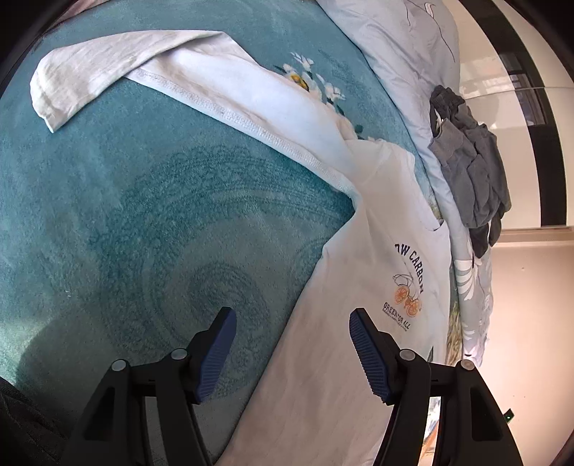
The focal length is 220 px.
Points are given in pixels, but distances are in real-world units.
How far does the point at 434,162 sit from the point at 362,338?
0.407 metres

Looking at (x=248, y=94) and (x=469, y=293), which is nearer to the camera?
(x=248, y=94)

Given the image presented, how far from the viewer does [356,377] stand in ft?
0.682

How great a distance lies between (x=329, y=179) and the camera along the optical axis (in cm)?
18.7

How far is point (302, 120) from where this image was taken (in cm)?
16.4

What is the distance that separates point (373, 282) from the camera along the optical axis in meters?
0.224

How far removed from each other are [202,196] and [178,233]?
2.9cm

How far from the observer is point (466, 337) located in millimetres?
536

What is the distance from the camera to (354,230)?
0.203 meters

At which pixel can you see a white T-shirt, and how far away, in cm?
(359, 287), 20.9 cm

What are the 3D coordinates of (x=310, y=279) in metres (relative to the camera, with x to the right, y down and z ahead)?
(0.017, 0.021, 0.177)

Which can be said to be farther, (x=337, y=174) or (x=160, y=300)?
(x=337, y=174)

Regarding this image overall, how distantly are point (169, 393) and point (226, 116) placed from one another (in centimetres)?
16.8

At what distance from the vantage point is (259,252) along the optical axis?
0.155 meters

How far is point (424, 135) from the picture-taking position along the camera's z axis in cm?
31.7

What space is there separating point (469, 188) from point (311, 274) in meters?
0.434

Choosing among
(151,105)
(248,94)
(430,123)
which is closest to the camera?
(151,105)

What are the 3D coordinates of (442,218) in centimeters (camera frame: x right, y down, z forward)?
(33.5, -7.4, 39.9)
